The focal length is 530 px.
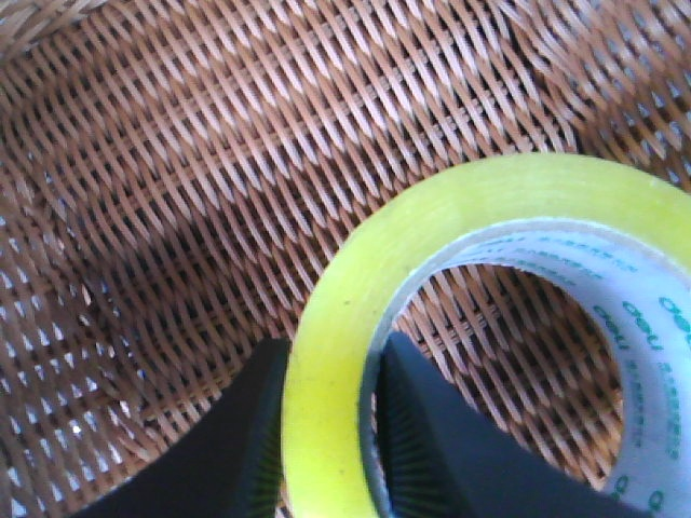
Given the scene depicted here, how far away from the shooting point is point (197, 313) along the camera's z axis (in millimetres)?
191

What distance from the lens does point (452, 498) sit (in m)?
0.061

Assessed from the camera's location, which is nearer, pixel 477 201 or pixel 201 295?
pixel 477 201

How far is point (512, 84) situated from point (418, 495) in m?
0.147

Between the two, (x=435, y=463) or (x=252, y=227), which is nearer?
(x=435, y=463)

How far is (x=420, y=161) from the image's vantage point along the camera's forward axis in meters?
0.187

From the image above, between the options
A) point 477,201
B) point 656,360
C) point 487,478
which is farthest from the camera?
point 656,360

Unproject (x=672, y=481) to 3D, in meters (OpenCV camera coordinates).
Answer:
(0.071, 0.054, 0.115)

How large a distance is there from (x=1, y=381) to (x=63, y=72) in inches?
4.30

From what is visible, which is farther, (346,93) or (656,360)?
(346,93)

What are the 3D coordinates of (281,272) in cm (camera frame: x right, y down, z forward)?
(-2.3, 1.3, 18.9)

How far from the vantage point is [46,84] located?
7.72 inches

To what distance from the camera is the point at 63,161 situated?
0.194 m

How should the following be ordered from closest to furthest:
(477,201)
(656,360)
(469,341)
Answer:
(477,201), (656,360), (469,341)

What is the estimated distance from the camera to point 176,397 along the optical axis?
18.8cm

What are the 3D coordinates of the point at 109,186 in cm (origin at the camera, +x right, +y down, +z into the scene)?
(-8.6, -1.8, 19.3)

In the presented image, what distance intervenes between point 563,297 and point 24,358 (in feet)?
0.578

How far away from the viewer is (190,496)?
0.060 metres

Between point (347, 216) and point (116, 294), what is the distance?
8.8 centimetres

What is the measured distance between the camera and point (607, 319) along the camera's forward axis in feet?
0.448

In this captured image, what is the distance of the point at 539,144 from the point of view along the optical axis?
0.602 feet

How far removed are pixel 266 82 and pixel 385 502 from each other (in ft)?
0.477

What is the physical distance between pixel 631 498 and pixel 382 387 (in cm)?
7.1
